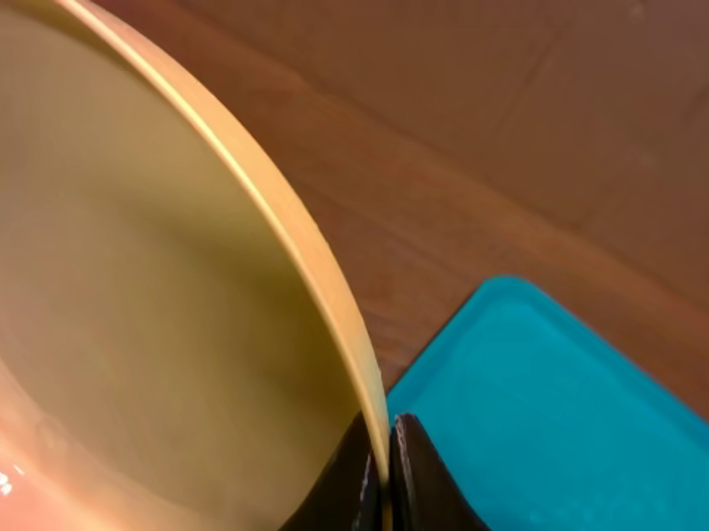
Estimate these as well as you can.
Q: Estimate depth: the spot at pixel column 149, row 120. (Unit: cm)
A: About 8.9 cm
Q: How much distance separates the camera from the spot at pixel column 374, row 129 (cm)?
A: About 55.9 cm
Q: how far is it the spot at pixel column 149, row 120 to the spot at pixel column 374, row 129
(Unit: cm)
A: About 49.3 cm
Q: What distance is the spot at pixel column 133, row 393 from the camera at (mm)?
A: About 129 mm
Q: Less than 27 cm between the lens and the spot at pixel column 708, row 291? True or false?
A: False
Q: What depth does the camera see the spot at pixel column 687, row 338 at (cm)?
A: About 50.0 cm
